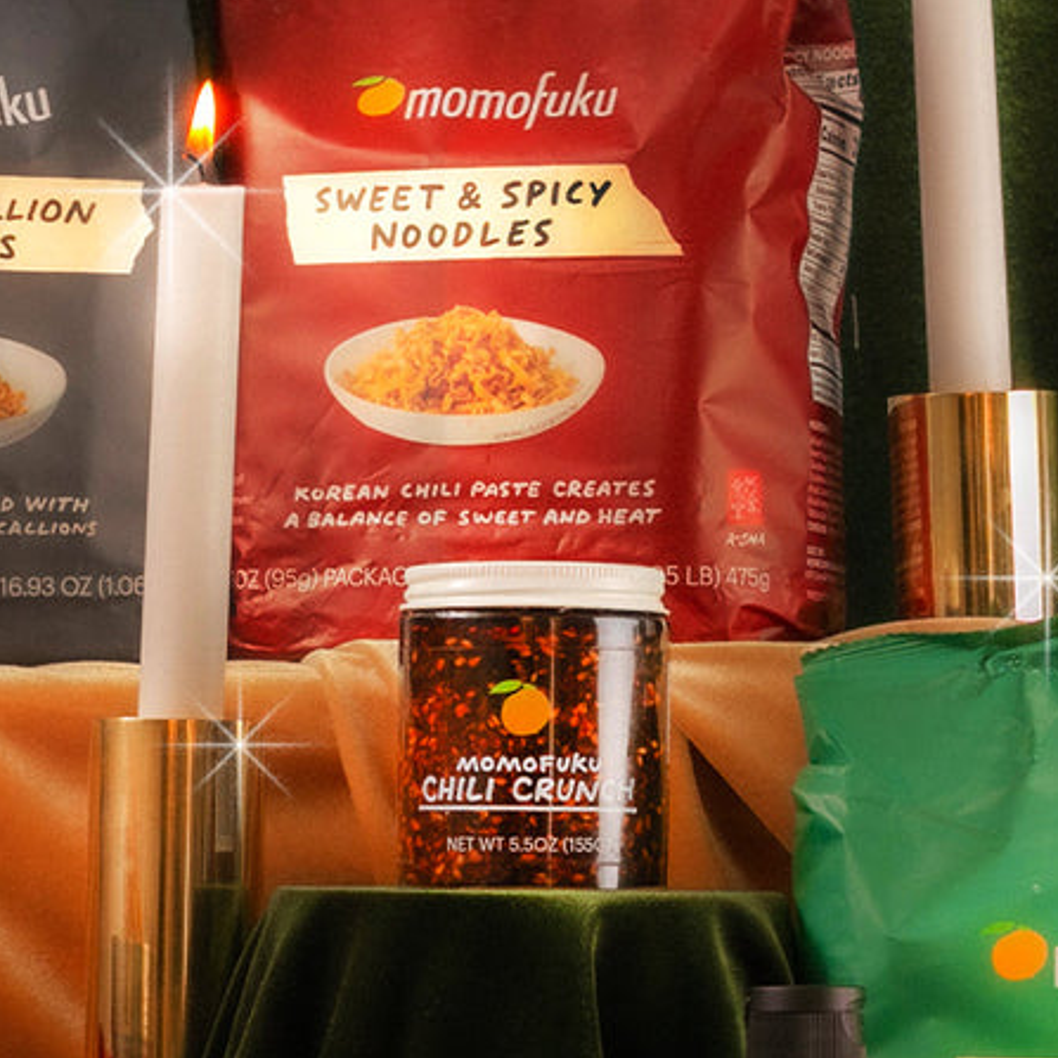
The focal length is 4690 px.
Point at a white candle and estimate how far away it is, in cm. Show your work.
Position in the image: (192, 436)
Endpoints: (181, 713), (209, 88)
Apparent span = sqrt((209 - 181)**2 + (713 - 88)**2) = 626 px
Physical span ~ 17.4 cm
Depth = focal length * physical span / apparent span = 4690 * 17.4 / 626 = 130.4 cm
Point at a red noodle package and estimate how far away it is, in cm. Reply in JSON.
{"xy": [543, 197], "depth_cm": 145.9}
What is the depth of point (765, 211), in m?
1.472
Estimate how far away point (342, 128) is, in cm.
148.4
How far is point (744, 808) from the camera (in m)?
1.401
